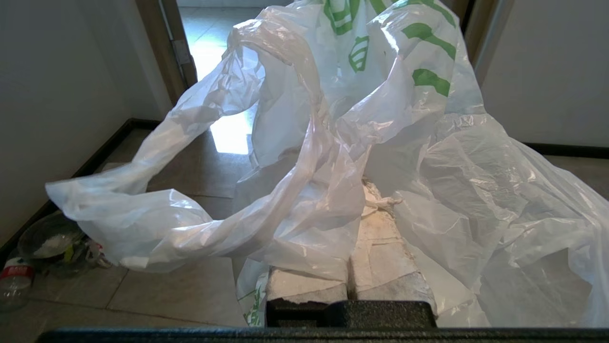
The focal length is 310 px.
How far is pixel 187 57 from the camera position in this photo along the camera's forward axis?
134.5cm

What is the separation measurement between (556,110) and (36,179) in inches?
68.97

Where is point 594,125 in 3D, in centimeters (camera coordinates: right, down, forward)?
(104.2, -17.2, 110.1)

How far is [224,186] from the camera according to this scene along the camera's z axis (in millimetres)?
1095

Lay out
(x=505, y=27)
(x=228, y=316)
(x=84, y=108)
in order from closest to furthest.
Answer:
(x=228, y=316) → (x=505, y=27) → (x=84, y=108)

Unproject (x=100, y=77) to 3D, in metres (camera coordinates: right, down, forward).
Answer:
(-0.786, -0.364, 1.169)

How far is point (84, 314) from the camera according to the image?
775mm

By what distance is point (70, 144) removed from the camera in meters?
1.066

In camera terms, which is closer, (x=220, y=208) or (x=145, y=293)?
(x=145, y=293)

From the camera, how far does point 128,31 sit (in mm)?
1100

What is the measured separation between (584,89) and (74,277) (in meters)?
1.678

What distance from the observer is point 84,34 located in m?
1.081

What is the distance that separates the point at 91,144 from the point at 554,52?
162.0cm

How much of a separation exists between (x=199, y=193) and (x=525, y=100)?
118.4cm

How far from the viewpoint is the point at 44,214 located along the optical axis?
38.54 inches

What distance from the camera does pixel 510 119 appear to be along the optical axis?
1.125 metres

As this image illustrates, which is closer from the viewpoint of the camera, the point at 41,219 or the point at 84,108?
the point at 41,219

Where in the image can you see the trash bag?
[428, 143]
